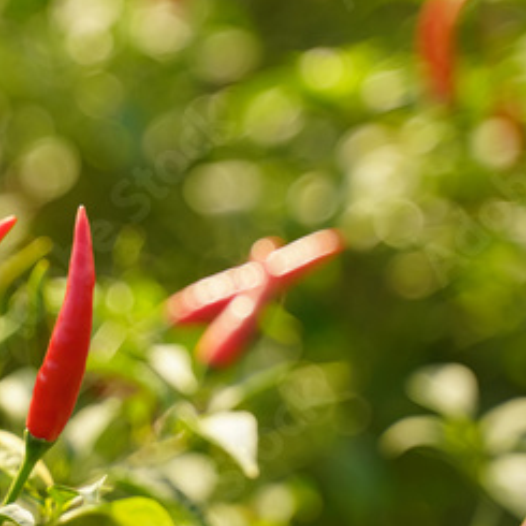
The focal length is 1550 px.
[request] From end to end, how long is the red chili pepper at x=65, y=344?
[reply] Lengthwise, the red chili pepper at x=65, y=344 comes in at around 5 cm.
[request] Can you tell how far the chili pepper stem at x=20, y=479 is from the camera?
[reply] The distance from the camera to the chili pepper stem at x=20, y=479 is 33 cm.
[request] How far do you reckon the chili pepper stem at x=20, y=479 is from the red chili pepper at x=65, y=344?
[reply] The real-world distance between the chili pepper stem at x=20, y=479 and the red chili pepper at x=65, y=344 is approximately 3 cm.
